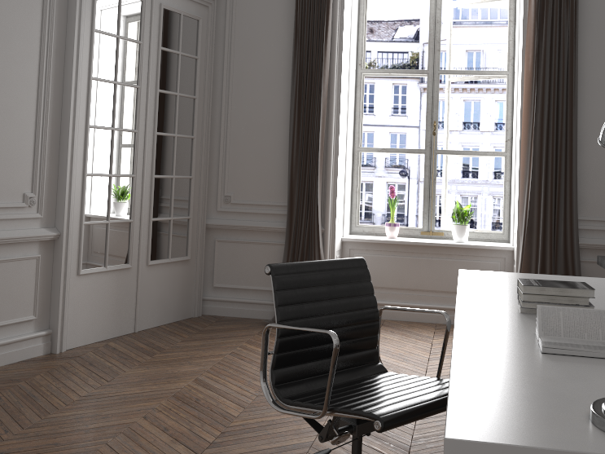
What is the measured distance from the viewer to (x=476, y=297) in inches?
119

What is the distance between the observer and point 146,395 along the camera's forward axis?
4091 mm

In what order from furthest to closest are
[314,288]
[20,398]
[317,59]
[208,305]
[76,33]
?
[208,305] → [317,59] → [76,33] → [20,398] → [314,288]

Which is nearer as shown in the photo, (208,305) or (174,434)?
(174,434)

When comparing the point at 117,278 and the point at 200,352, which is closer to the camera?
the point at 200,352

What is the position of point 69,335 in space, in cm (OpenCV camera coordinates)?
(-156, 71, 503)

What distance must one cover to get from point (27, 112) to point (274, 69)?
87.5 inches

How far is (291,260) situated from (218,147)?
1173 mm

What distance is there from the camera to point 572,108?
5.46 metres

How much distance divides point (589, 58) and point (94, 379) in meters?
4.29

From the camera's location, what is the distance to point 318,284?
2.60m

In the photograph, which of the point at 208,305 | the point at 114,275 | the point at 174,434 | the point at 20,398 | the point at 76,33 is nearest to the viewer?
the point at 174,434

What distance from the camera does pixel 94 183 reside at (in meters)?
5.10

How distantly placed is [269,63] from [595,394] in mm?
4871

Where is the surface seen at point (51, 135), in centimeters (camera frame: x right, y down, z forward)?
(-165, -60, 479)

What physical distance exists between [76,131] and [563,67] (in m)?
3.65

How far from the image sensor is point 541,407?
1.58 metres

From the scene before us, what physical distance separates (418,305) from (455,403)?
4740 millimetres

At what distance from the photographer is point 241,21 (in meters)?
6.15

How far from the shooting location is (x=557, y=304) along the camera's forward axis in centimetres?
264

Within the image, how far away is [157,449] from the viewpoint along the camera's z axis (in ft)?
11.0

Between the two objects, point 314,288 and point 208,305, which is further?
point 208,305

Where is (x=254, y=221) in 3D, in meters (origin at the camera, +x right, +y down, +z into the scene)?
(-0.41, -0.05, 6.21)
